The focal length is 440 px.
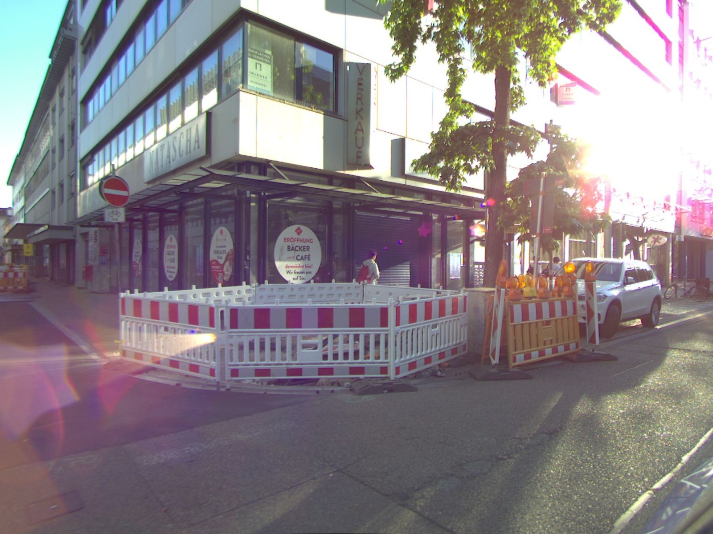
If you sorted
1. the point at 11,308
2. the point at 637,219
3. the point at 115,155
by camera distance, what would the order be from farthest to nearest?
the point at 637,219
the point at 115,155
the point at 11,308

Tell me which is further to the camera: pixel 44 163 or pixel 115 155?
pixel 44 163

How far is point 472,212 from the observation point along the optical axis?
43.3 ft

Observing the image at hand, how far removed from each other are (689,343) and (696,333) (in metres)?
1.74

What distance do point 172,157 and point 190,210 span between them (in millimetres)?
1652

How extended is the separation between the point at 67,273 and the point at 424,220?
962 inches

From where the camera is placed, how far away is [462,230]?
51.6 ft

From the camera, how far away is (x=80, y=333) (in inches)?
377

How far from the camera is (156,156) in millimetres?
12929

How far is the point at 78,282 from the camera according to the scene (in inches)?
919

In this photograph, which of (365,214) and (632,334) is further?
(365,214)

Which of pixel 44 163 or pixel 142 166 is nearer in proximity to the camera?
pixel 142 166

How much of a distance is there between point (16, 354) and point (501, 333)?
8.08 metres

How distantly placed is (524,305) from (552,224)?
86.2 inches

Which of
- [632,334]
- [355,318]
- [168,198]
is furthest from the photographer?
[168,198]

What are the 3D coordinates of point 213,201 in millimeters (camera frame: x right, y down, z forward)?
(-3702, -1635, 11329)

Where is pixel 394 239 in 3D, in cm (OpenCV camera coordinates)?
(112, -80, 1320)

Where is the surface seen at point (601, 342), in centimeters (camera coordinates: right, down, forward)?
(507, 151, 939)

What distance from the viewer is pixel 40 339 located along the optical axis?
29.0 ft

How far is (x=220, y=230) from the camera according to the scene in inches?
430

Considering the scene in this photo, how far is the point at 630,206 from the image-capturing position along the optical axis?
24.6 meters

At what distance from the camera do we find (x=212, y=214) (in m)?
13.6

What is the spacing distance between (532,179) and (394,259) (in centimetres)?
604
